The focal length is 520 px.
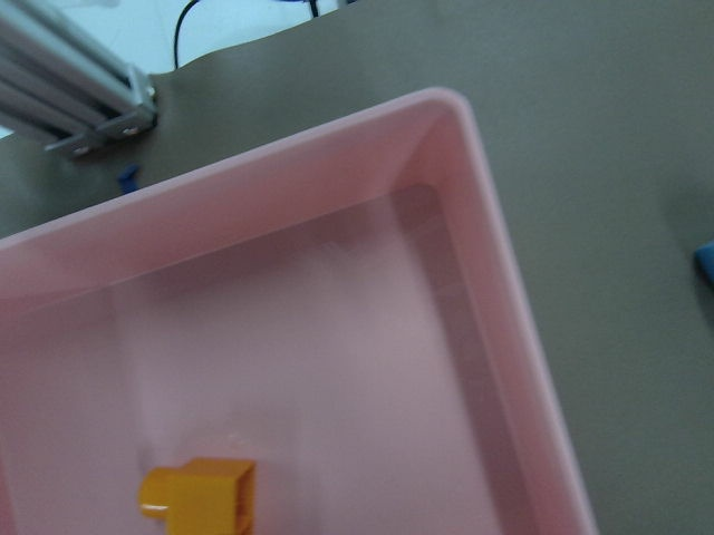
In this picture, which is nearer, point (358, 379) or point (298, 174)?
point (298, 174)

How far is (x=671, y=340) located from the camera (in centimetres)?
27.2

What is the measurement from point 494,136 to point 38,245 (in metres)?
0.236

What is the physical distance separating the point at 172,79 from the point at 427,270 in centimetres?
19.6

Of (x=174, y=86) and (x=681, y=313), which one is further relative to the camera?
(x=174, y=86)

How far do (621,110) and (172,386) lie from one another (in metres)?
0.301

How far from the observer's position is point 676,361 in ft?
0.889

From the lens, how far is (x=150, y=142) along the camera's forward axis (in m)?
0.319

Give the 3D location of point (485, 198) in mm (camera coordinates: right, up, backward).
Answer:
(47, 25, -190)

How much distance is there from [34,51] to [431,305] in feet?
0.742

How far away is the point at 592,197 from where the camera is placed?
11.13 inches

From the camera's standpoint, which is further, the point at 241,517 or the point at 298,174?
the point at 241,517

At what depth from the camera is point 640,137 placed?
28.2cm

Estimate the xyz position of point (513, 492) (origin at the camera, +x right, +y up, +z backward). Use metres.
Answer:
(0.084, -0.122, -0.277)

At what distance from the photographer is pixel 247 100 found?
0.313 meters

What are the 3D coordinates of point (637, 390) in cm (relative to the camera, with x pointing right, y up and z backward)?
(14.8, -6.6, -27.3)

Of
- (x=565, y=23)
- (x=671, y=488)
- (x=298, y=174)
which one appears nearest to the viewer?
(x=298, y=174)

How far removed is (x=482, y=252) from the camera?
0.234 meters

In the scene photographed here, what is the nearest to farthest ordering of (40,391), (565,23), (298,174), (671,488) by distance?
1. (298,174)
2. (671,488)
3. (565,23)
4. (40,391)

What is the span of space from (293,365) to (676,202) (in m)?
0.229

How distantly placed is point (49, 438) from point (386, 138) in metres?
0.275

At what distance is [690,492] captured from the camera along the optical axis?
266 millimetres

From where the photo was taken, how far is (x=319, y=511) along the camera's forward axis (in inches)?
11.45
